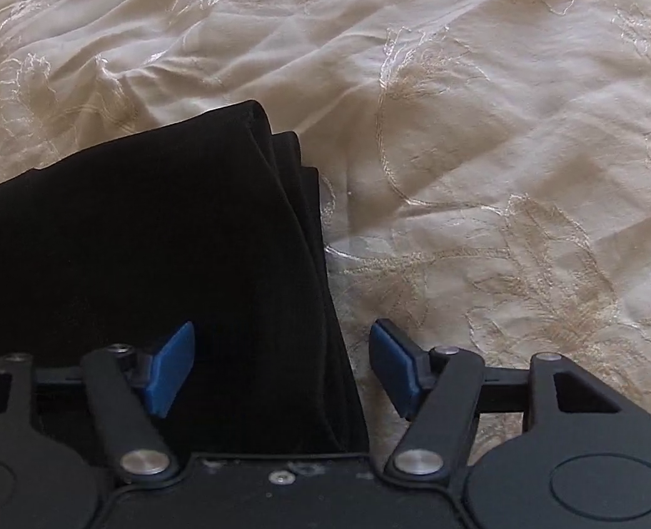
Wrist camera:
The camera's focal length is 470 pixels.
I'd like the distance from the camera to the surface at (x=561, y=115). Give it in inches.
about 6.3 inches
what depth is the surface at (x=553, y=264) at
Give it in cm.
about 14.9 centimetres
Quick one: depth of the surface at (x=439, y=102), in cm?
about 17.2 centimetres
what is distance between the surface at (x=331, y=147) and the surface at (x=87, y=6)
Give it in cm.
about 20.5 centimetres
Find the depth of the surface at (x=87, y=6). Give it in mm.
about 240 millimetres
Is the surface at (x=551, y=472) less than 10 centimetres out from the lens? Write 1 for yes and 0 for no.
1
